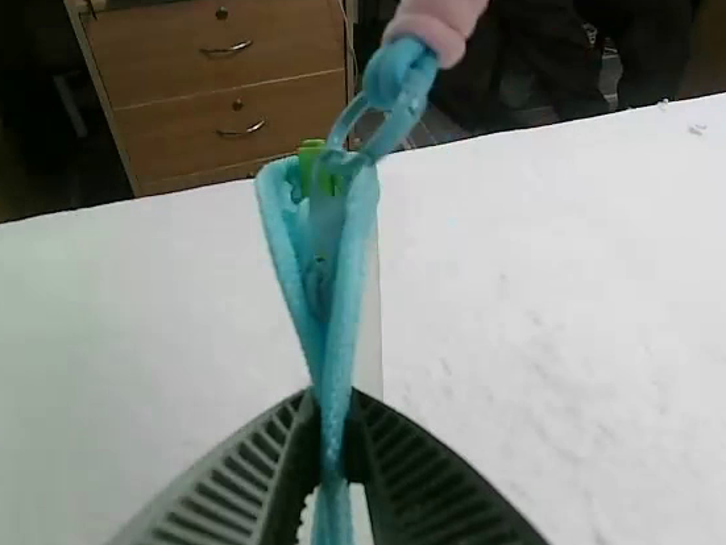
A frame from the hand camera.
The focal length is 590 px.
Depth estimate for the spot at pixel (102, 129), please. 171.8cm
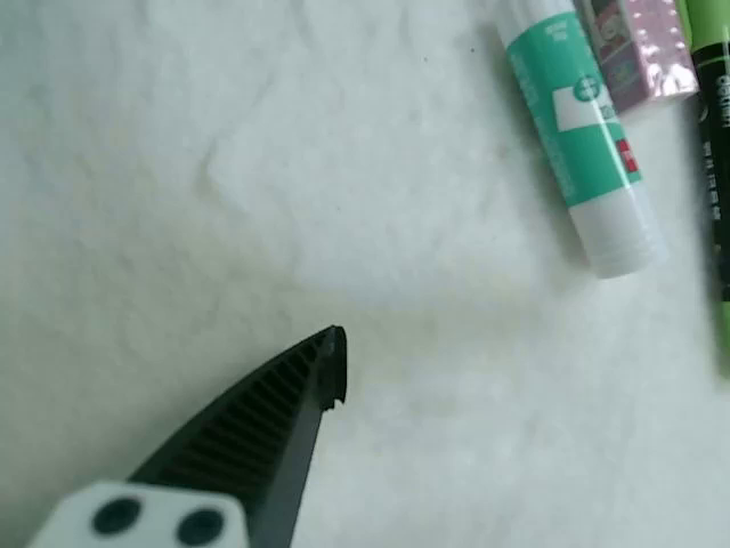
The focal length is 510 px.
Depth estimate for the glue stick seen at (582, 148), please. 15.0cm
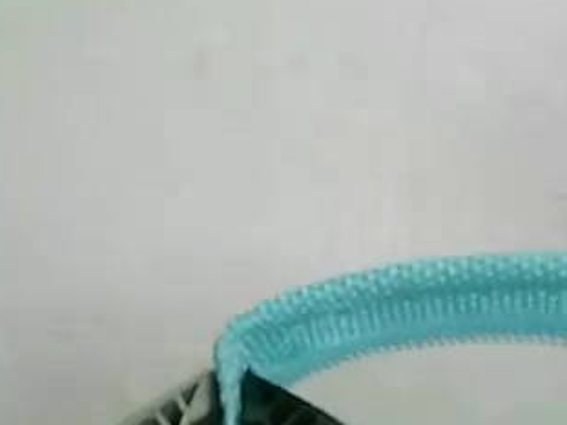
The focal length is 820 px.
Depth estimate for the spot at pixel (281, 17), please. 37.7cm
